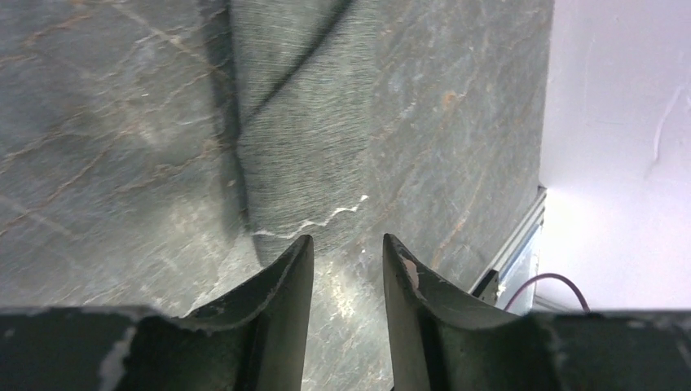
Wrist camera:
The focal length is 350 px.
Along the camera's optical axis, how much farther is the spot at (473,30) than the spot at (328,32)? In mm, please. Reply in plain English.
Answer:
Relative to the camera, the spot at (473,30) is deeper than the spot at (328,32) by 139 mm.
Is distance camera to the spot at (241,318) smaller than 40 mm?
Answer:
No
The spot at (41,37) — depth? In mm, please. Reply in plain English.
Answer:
Along the camera's viewing axis, the spot at (41,37) is 116 mm out.
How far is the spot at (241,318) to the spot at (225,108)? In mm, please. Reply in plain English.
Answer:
The estimated distance from the spot at (225,108) to the spot at (241,318) is 126 mm.
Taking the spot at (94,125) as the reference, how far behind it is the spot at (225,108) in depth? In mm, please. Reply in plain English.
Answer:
The spot at (225,108) is farther from the camera than the spot at (94,125) by 35 mm.
